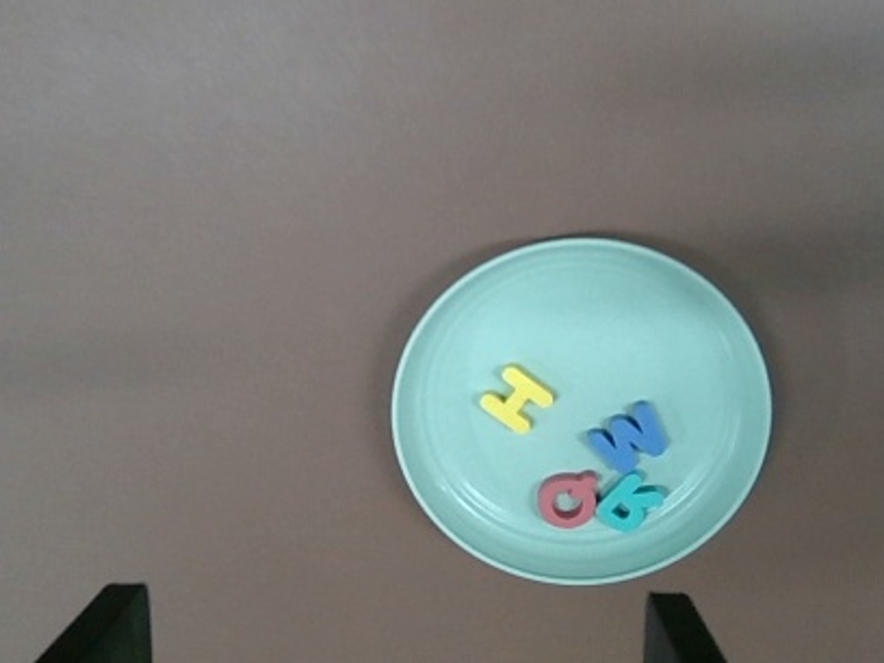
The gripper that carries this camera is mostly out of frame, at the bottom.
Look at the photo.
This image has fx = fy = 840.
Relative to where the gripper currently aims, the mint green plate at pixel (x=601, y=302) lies 8.9 centimetres to the right and 4.5 centimetres up.
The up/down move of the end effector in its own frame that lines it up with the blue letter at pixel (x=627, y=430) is 2.7 centimetres down.
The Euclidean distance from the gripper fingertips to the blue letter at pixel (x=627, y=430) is 31.8 centimetres.
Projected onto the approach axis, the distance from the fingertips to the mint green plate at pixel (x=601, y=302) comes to 29.3 centimetres.
